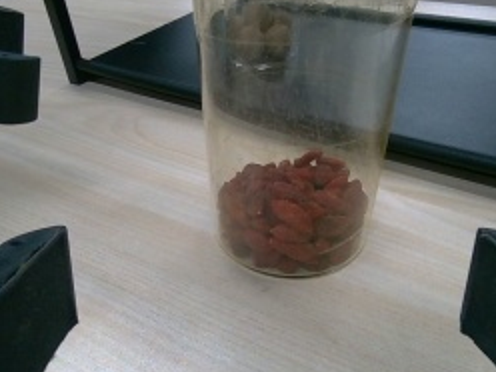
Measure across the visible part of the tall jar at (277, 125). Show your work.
True span ≈ 6.0 cm
Edge pixels: (205, 125), (389, 125)
Span in the image = 389 − 205 = 184 px
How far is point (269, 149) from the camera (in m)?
0.135
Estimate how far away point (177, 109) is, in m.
0.281
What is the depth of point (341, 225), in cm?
15.4
